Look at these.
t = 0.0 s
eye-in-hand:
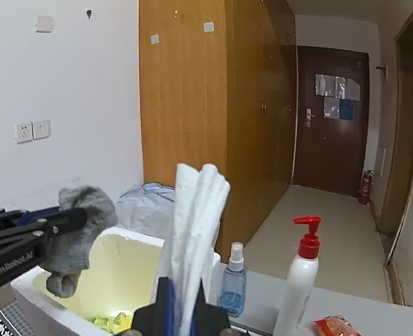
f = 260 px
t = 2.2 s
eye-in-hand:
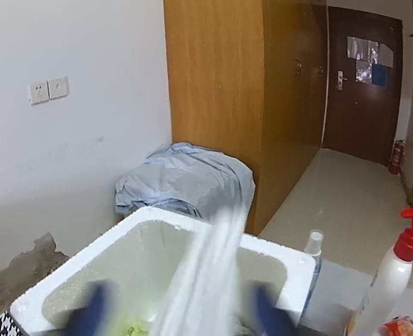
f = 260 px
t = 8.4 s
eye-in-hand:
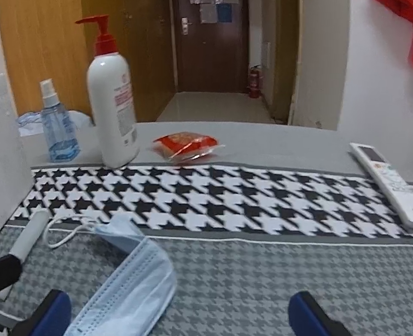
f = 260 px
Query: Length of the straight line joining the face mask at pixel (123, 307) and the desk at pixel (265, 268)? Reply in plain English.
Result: My estimate is 11.2 centimetres.
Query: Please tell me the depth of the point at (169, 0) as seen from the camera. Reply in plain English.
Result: The point at (169, 0) sits about 311.6 centimetres away.
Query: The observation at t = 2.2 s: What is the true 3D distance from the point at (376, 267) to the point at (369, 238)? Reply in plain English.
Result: Looks like 31.4 centimetres.
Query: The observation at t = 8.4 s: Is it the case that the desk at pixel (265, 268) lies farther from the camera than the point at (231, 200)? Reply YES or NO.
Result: NO.
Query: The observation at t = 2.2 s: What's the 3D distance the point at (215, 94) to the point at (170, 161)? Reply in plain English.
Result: I'd say 44.7 centimetres.
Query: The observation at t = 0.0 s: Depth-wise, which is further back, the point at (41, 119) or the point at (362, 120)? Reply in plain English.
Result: I'd go with the point at (362, 120).
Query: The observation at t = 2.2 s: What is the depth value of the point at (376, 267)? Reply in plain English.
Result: Estimated at 136.1 centimetres.
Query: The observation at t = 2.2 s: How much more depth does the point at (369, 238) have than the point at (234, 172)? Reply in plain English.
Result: 30.6 centimetres.
